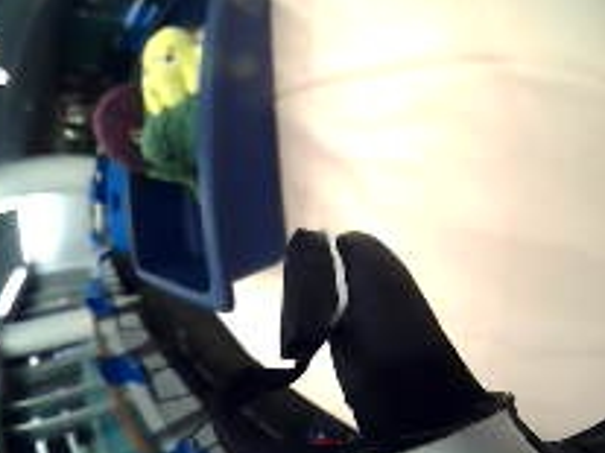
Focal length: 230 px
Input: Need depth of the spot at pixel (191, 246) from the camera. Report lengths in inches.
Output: 13 inches
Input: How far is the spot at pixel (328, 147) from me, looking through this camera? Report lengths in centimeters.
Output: 19 centimeters
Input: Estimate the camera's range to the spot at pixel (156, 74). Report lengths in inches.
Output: 7 inches
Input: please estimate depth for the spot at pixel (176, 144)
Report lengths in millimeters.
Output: 218 millimeters
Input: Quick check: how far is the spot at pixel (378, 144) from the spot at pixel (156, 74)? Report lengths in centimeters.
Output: 24 centimeters
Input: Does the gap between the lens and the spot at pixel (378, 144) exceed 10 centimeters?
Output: yep
